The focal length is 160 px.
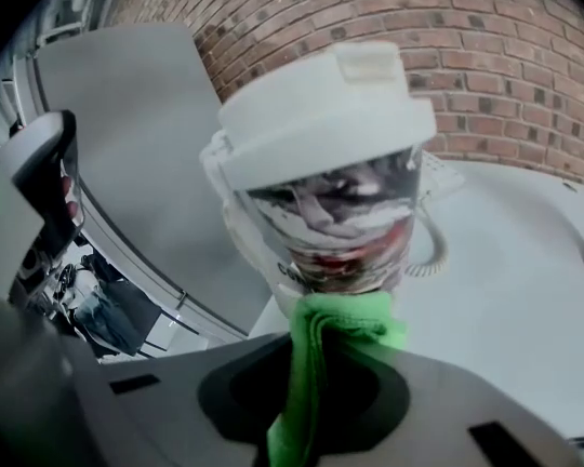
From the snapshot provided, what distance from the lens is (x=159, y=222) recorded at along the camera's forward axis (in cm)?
38.1

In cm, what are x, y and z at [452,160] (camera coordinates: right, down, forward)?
(47.0, -23.6, 33.9)

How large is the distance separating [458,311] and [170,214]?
60.5 centimetres

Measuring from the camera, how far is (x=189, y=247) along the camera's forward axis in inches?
17.84

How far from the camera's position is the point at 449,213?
19.5 cm

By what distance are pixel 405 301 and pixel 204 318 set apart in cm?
56.6

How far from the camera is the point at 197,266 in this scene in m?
0.471

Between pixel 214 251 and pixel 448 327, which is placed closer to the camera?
pixel 448 327

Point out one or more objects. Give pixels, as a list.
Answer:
- green cloth [293,427]
- drink container [327,156]

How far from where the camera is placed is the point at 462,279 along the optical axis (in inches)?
4.95

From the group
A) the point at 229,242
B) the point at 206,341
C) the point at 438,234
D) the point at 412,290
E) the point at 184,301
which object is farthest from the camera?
the point at 206,341

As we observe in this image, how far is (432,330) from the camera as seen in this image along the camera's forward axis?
0.111 meters

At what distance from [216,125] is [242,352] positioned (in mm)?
658

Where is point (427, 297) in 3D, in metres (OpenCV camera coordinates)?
(0.147, 0.068, 0.134)

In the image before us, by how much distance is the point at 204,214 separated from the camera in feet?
1.624

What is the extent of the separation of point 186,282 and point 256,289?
12.19 inches

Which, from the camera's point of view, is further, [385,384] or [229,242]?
[229,242]

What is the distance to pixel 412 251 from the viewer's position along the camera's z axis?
18.8cm
